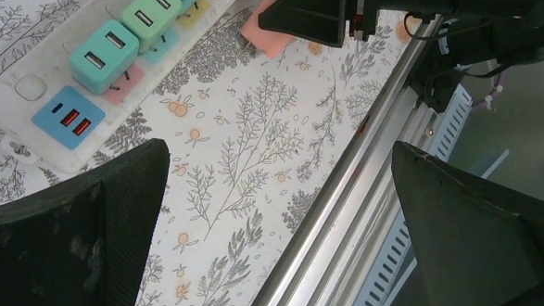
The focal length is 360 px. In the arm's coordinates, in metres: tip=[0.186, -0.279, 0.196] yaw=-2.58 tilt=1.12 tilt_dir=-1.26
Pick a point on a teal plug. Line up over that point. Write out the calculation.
Teal plug: pixel (108, 52)
Where the gripper would land: (179, 160)
Offset right in the picture ≈ -0.064 m
Offset up in the picture ≈ 0.063 m
Picture right, in the arm's axes = (cos(yaw), sin(yaw)) = (cos(-2.58), sin(-2.58)) = (-0.846, -0.533)
Picture up, in the arm's axes = (-sin(yaw), cos(yaw)) = (0.533, -0.846)
Move = offset right × picture right + offset up × picture up = -0.064 × (-0.846, -0.533) + 0.063 × (0.533, -0.846) = (0.088, -0.019) m
Goal = tip + move = (0.186, -0.279) + (0.088, -0.019) = (0.274, -0.298) m
Length of the move = √(0.088² + (-0.019)²) = 0.090 m
Lined up before moving (within 0.02 m)? 0.090 ≥ 0.02, so no
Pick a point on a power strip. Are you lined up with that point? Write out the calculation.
Power strip: pixel (29, 86)
Where the gripper would land: (179, 160)
Offset right in the picture ≈ -0.111 m
Offset up in the picture ≈ 0.045 m
Picture right, in the arm's axes = (cos(yaw), sin(yaw)) = (cos(-2.58), sin(-2.58)) = (-0.846, -0.533)
Picture up, in the arm's axes = (-sin(yaw), cos(yaw)) = (0.533, -0.846)
Move = offset right × picture right + offset up × picture up = -0.111 × (-0.846, -0.533) + 0.045 × (0.533, -0.846) = (0.118, 0.021) m
Goal = tip + move = (0.186, -0.279) + (0.118, 0.021) = (0.304, -0.258) m
Length of the move = √(0.118² + 0.021²) = 0.120 m
Lined up (within 0.02 m)? 0.120 ≥ 0.02, so no
